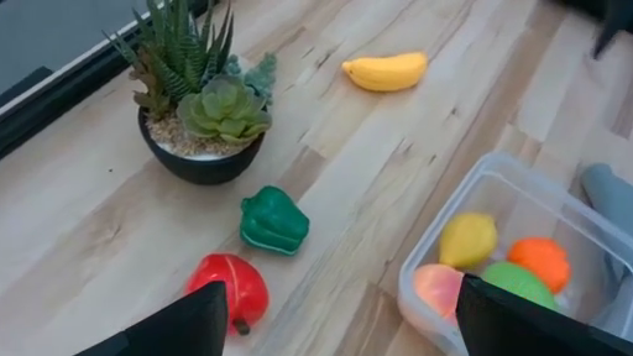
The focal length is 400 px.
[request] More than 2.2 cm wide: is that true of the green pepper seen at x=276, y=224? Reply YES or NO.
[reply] YES
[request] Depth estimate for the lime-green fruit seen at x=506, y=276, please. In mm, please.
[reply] About 308 mm from the camera.
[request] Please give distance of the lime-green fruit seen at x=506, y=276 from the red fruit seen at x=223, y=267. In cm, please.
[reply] 21.5 cm or so.
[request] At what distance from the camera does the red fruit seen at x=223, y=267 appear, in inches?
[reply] About 11.1 in.
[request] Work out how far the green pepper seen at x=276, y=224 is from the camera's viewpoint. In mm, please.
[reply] Its depth is about 311 mm.
